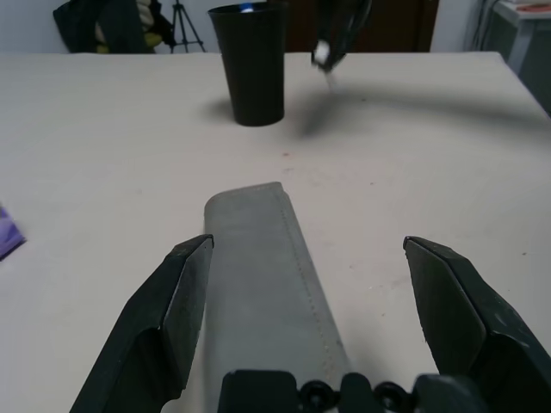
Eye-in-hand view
- How far away from the viewer does the surface at <520, 36> sit?
- Approx. 1056 mm
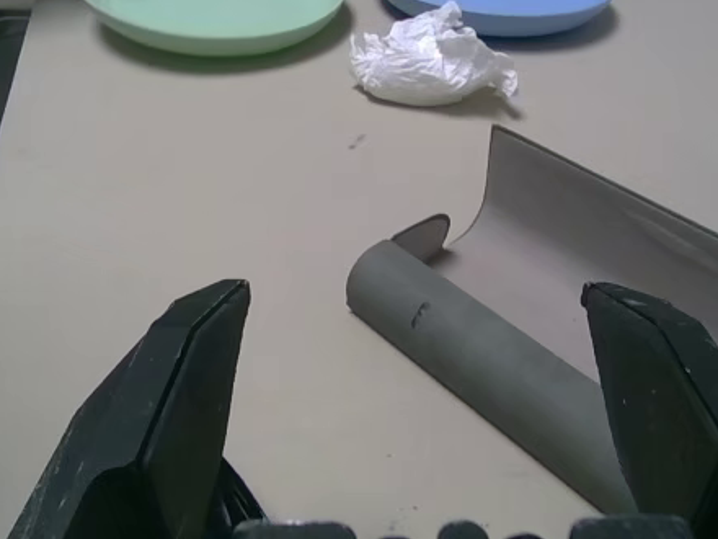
- How far away from the viewer does the surface at <462, 41> sit?
- Approx. 357 mm
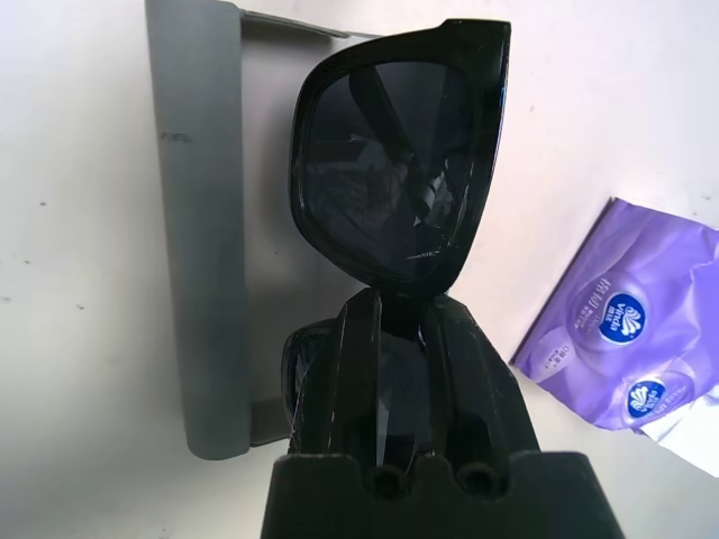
- How far away from the viewer does the surface at <66, 212> sit?
- Approx. 133 mm
